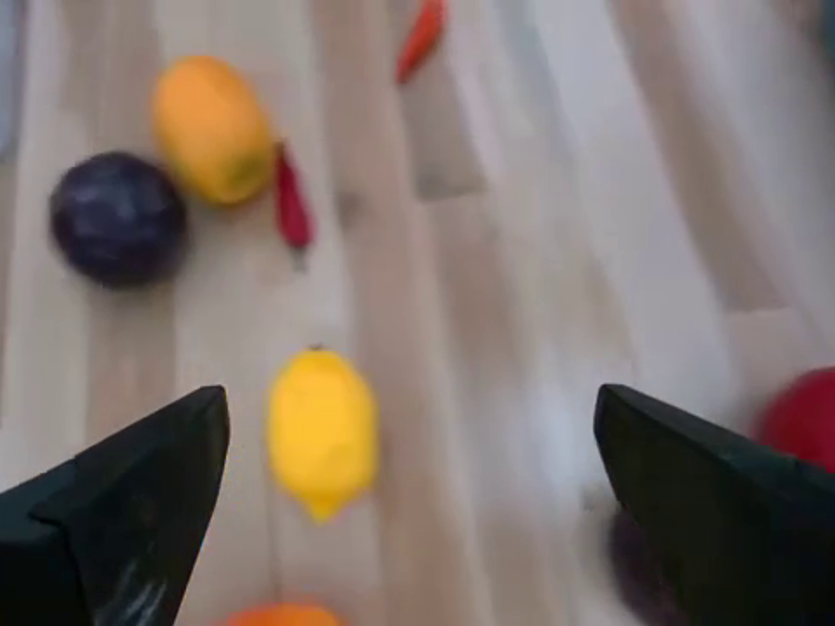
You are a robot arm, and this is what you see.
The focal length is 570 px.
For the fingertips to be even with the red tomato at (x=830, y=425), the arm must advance 3.0 in.
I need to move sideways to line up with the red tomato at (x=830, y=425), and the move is 6.1 in right.
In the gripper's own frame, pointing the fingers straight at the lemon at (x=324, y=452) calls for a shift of 1.0 in left and 2.8 in down.
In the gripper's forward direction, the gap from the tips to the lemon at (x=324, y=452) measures 3.6 in.
